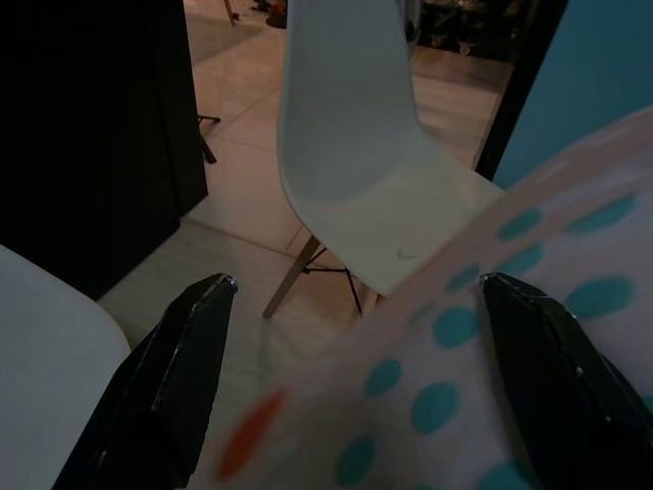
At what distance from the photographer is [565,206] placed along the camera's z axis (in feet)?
0.47

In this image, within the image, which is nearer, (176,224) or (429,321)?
(429,321)

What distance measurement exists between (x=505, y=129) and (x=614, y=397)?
0.83 m

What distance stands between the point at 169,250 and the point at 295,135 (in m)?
0.58

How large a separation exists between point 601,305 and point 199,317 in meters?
0.09

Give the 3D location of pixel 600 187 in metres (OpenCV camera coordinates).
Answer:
(0.091, -0.019, 0.140)

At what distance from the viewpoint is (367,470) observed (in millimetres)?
107

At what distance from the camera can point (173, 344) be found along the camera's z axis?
0.08 meters

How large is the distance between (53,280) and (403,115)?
2.156ft

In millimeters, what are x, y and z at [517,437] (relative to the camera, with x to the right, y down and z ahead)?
(41, 43, 91)

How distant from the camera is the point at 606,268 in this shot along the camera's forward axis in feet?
0.34

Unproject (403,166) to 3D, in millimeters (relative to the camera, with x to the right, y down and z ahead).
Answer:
(146, -154, 831)

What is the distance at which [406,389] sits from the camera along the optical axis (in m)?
0.11

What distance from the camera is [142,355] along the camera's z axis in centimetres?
7.7

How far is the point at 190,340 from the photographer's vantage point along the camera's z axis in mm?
83

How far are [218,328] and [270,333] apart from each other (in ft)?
2.80

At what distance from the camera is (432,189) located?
815 millimetres

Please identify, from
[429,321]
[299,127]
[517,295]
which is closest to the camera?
[517,295]

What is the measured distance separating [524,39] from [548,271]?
773 mm

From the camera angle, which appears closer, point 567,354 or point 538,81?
point 567,354

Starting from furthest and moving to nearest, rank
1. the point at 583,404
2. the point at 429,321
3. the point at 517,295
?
the point at 429,321 > the point at 517,295 > the point at 583,404

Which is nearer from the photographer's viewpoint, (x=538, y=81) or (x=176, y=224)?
(x=538, y=81)

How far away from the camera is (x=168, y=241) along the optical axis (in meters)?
1.10
